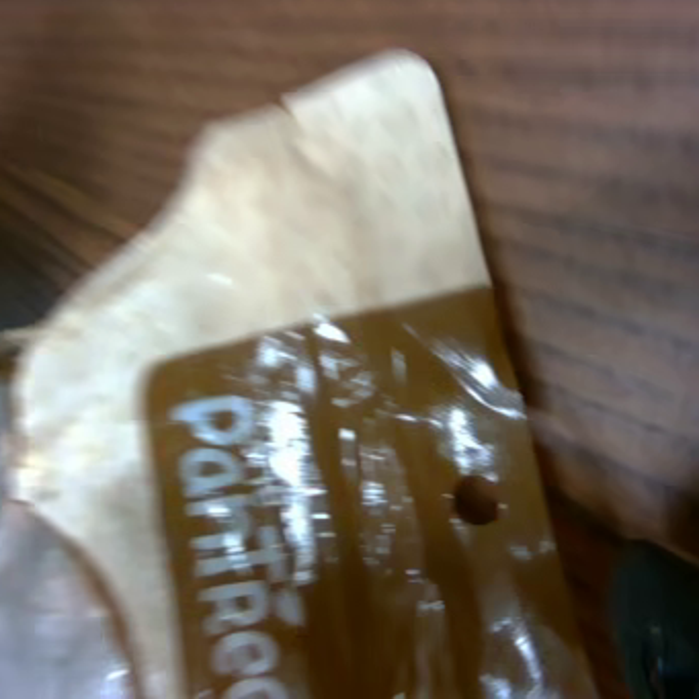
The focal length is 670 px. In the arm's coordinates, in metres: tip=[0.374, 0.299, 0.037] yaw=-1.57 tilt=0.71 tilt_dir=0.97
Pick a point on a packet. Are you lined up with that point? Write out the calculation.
Packet: at (277, 531)
Spot straight below the gripper: (383, 517)
Error right in the image ≈ -0.019 m
Error up in the image ≈ -0.004 m
Image right, in the arm's axes = (cos(yaw), sin(yaw)) = (cos(-1.57), sin(-1.57)) = (0.001, -1.000)
Image up, in the arm's axes = (-sin(yaw), cos(yaw)) = (1.000, 0.001)
Move = error right × image right + error up × image up = -0.019 × (0.001, -1.000) + (-0.004) × (1.000, 0.001) = (-0.004, 0.019) m
Target = tip + move = (0.374, 0.299) + (-0.004, 0.019) = (0.370, 0.318) m
Distance to move = √((-0.004)² + 0.019²) = 0.019 m
Lined up (within 0.02 m)? 0.019 < 0.02, so yes
